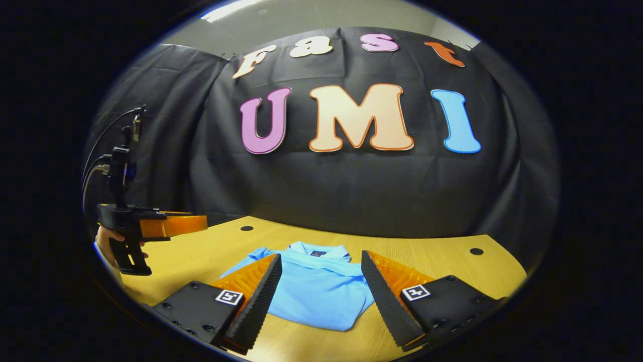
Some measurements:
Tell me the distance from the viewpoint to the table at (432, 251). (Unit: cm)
Roughly 36.8 centimetres
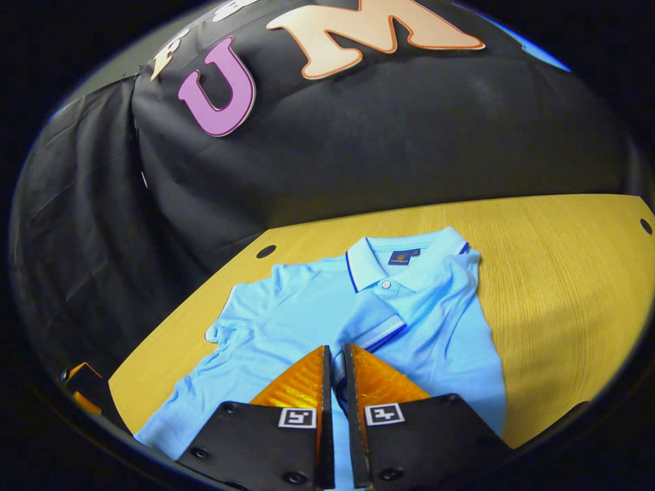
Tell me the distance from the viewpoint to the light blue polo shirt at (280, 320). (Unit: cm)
Roughly 25.2 centimetres
